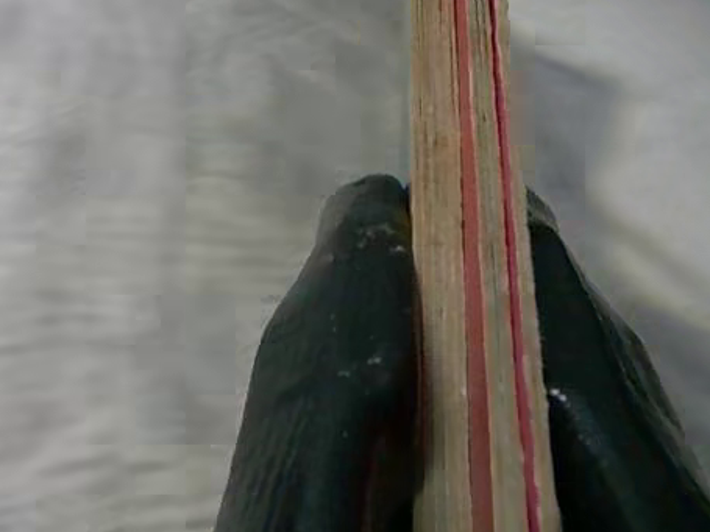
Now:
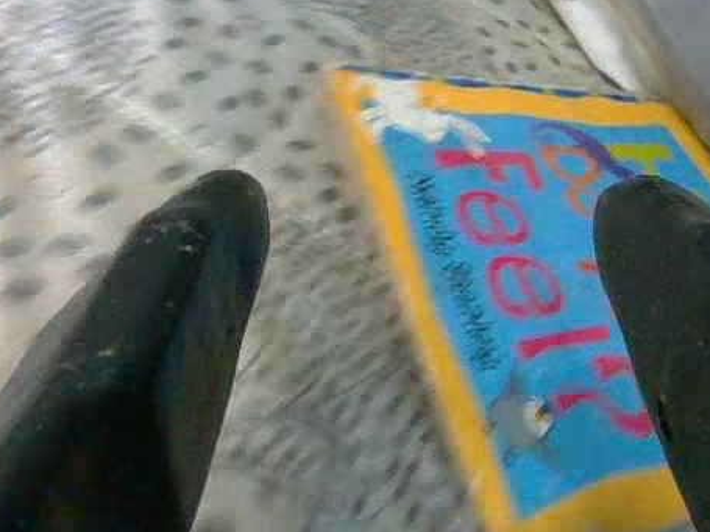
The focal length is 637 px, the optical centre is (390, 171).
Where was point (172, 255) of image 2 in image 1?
on the gripper
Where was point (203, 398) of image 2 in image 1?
on the gripper
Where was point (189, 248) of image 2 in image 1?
on the gripper
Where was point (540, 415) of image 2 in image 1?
out of view
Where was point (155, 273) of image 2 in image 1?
on the gripper
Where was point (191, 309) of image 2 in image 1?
on the gripper
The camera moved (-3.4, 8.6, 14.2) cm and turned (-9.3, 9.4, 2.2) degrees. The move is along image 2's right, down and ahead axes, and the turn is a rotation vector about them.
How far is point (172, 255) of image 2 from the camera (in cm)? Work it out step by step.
Match in image 1: it moves with the camera, so can't triangulate
Depth by eye ≈ 7.0 cm
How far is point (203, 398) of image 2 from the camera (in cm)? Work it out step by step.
Match in image 1: it moves with the camera, so can't triangulate
Depth by eye ≈ 7.2 cm
